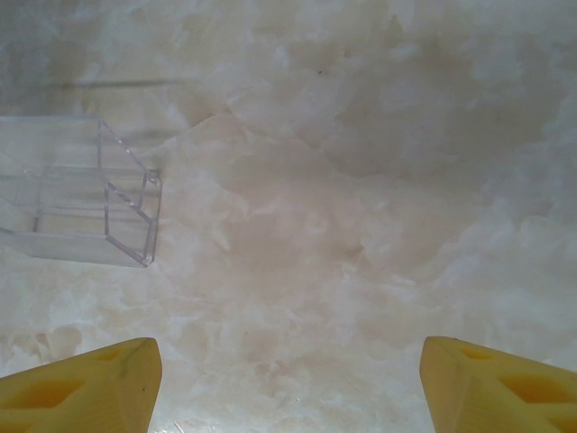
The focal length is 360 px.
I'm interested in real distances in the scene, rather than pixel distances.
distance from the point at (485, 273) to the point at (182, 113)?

~22.3 centimetres

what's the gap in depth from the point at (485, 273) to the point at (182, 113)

Just about 5.7 centimetres.

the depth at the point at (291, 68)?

About 23.9 centimetres from the camera.

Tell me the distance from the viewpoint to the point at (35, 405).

I'd estimate 7.0 centimetres.

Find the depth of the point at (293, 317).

Estimated at 21.9 centimetres.

